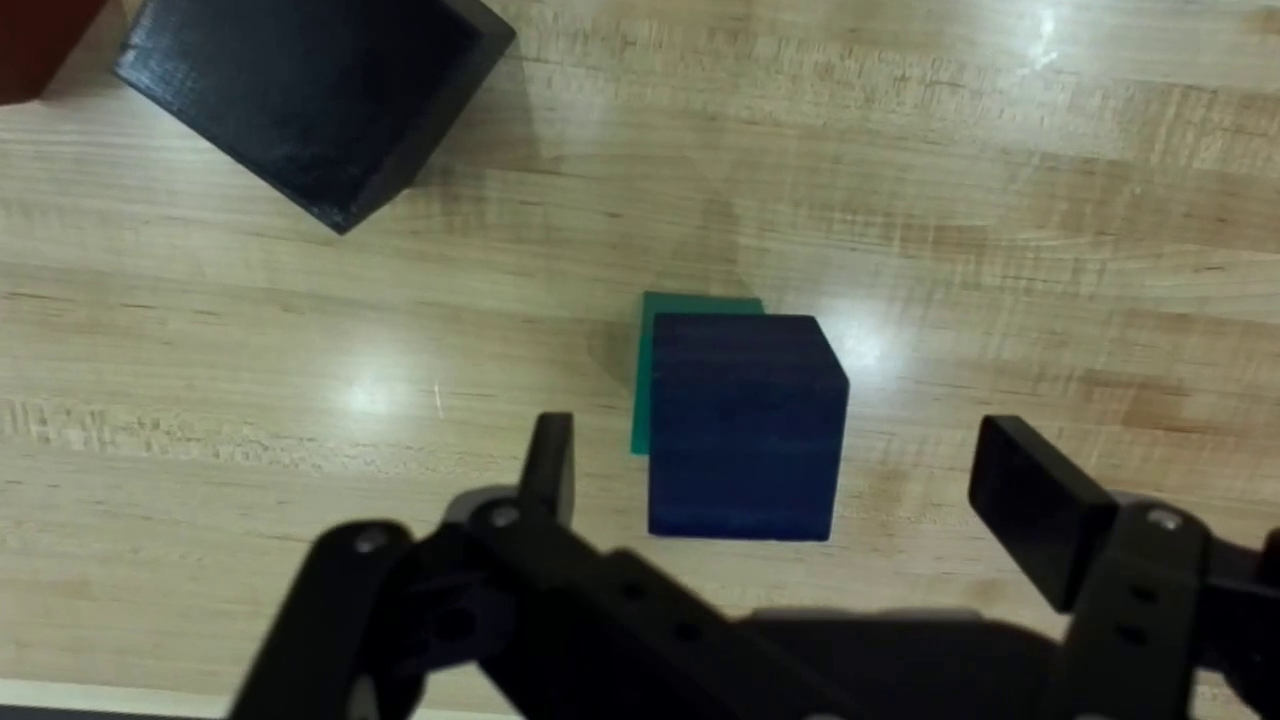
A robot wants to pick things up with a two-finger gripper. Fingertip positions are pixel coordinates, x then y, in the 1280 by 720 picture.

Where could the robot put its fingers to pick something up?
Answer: [[608, 409], [851, 416]]

